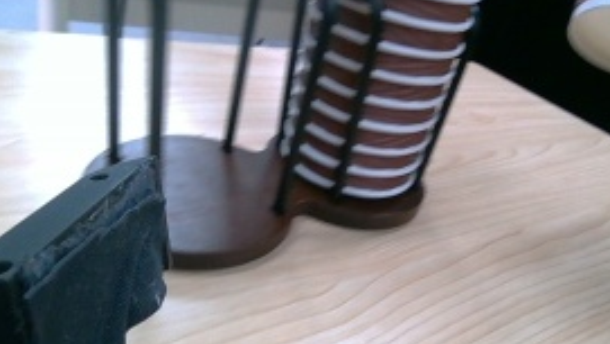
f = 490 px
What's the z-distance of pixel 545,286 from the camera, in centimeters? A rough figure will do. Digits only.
27
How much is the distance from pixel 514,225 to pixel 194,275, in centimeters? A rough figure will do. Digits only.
22
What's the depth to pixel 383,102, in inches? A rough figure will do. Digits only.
10
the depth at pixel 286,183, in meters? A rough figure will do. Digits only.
0.25
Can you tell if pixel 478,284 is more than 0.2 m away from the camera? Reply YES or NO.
YES
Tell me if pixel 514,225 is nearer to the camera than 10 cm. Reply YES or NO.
NO
